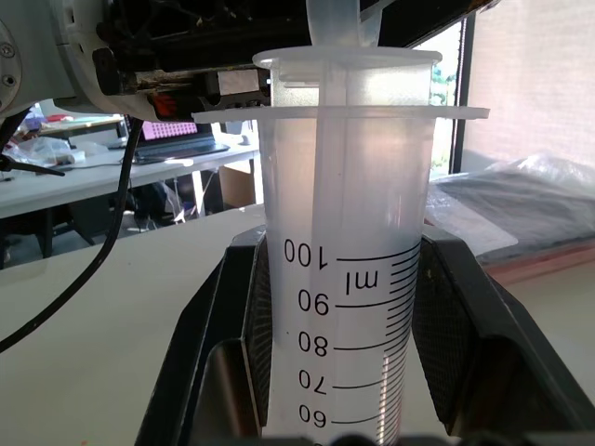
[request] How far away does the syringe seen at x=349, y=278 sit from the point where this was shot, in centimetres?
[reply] 7.4cm
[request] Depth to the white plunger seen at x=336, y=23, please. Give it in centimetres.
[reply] 6.7cm
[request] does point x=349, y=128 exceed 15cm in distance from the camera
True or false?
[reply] False
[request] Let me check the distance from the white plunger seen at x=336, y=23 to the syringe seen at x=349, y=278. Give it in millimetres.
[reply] 48mm
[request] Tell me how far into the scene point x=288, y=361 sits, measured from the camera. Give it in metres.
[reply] 0.086m
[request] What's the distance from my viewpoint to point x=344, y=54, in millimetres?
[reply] 66mm
